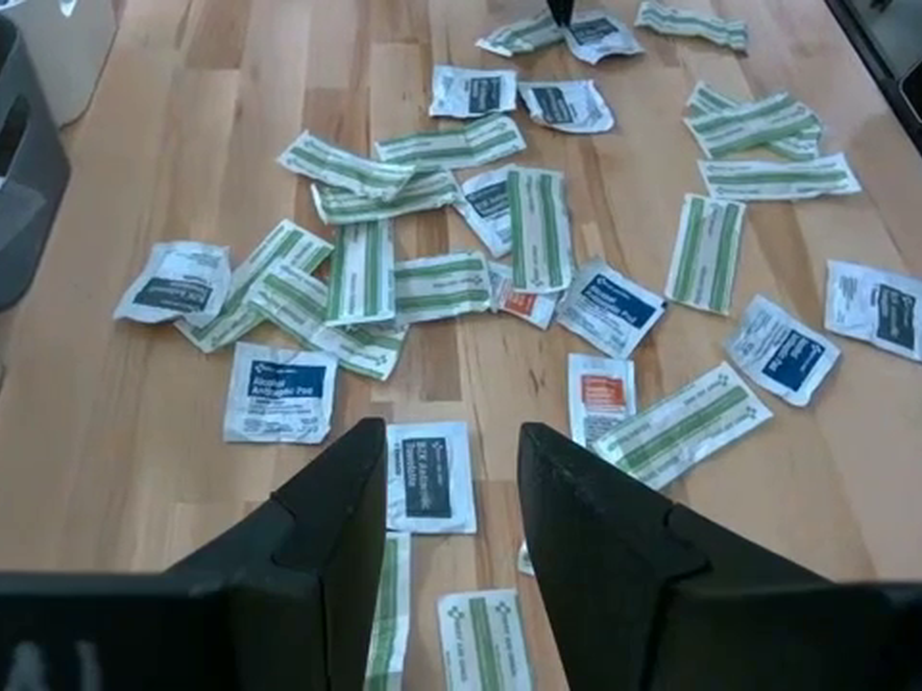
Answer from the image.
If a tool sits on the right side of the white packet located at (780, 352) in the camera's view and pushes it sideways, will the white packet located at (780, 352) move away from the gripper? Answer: No.
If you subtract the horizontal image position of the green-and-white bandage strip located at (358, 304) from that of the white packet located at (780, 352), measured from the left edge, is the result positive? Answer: Yes.
